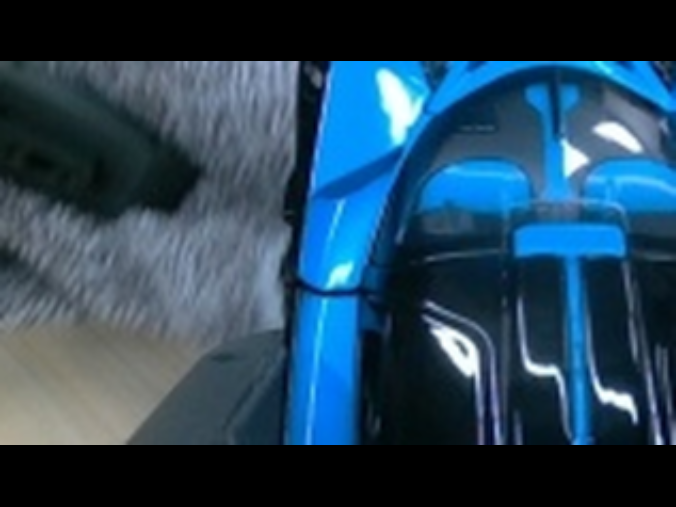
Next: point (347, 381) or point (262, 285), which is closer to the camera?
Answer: Looks like point (347, 381).
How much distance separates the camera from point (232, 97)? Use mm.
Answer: I'd estimate 170 mm.
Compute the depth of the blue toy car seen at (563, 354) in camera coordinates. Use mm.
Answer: The depth is 77 mm.
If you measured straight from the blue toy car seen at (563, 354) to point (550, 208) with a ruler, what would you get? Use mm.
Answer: I get 16 mm.
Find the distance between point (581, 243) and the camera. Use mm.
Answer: I'd say 81 mm.
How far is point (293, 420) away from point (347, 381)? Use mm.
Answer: Close to 6 mm.
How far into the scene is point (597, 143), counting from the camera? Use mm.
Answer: Its depth is about 88 mm.
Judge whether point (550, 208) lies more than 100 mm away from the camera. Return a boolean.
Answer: False
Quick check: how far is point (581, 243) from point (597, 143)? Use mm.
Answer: Around 13 mm.
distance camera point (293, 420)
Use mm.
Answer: Around 81 mm.
